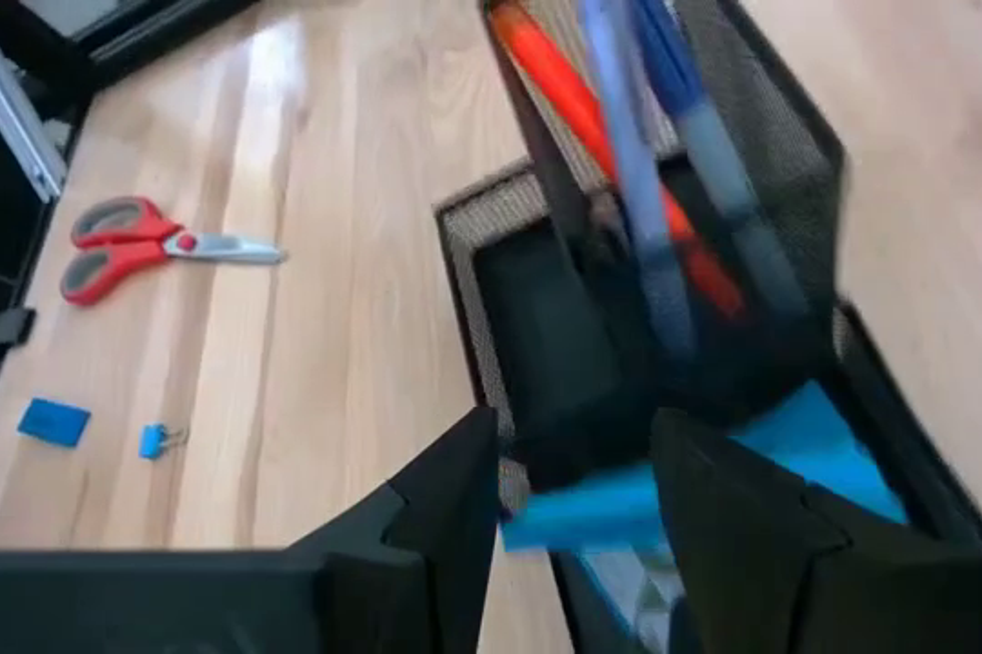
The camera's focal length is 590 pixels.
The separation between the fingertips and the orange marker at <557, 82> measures 9 centimeters.
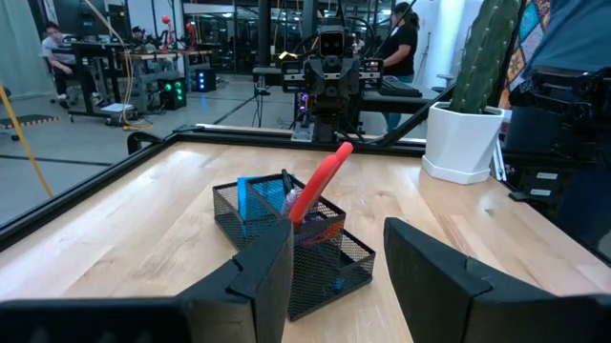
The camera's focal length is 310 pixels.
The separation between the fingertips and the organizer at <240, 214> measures 27 centimeters.
